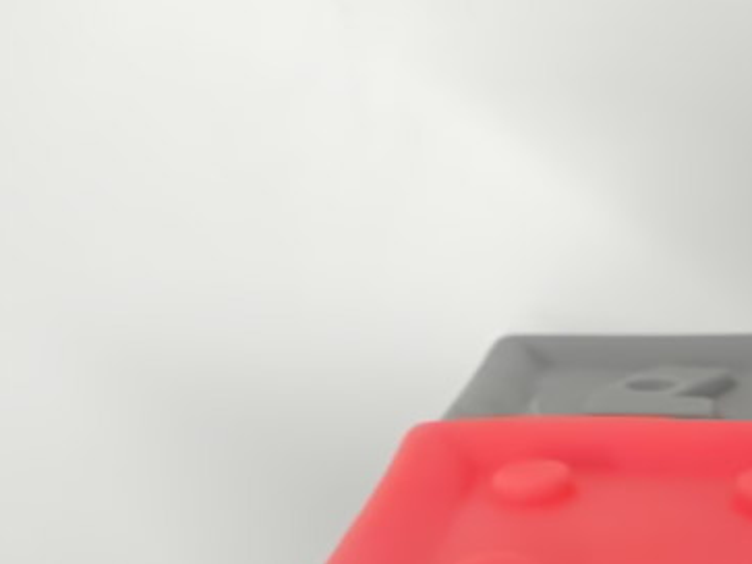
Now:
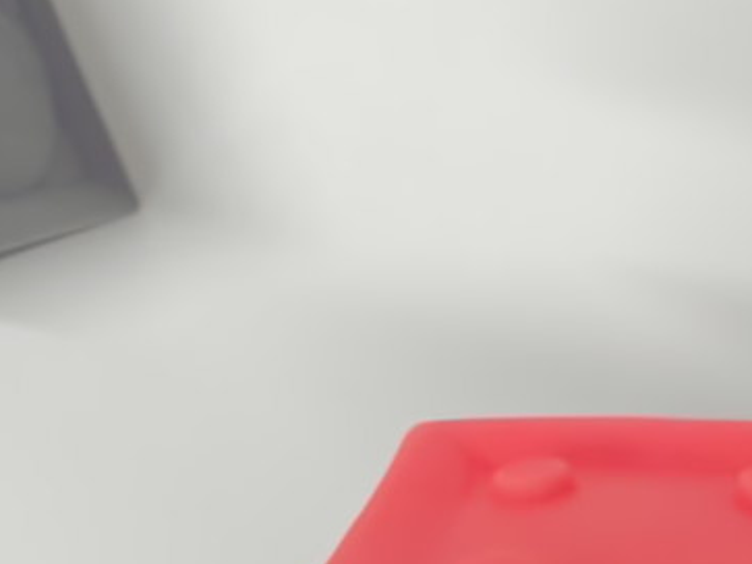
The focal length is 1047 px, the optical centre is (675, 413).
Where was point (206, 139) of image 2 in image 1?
out of view
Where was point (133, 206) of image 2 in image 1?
out of view
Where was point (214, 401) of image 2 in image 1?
out of view
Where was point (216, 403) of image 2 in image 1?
out of view
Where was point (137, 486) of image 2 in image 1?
out of view
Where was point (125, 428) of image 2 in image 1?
out of view
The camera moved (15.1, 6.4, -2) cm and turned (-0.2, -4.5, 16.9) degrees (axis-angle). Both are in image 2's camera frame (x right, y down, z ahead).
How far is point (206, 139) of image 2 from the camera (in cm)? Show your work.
In image 1: out of view, so can't triangulate
Depth: about 19.5 cm
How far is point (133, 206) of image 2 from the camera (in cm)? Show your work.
In image 1: out of view, so can't triangulate
Depth: about 19.7 cm
